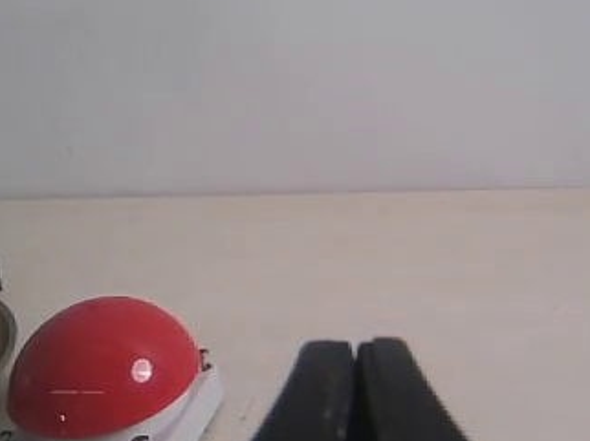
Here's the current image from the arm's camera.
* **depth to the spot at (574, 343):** 0.519 m
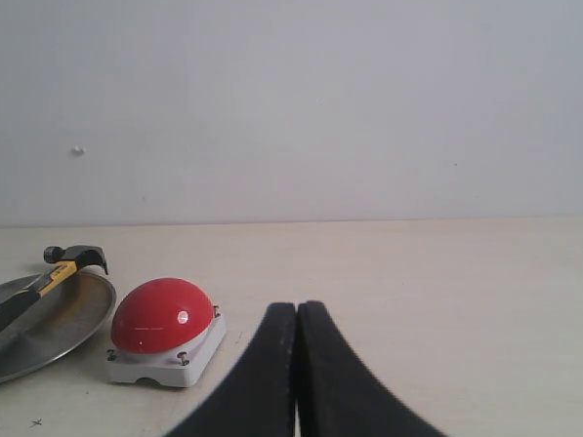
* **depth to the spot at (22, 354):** 0.479 m
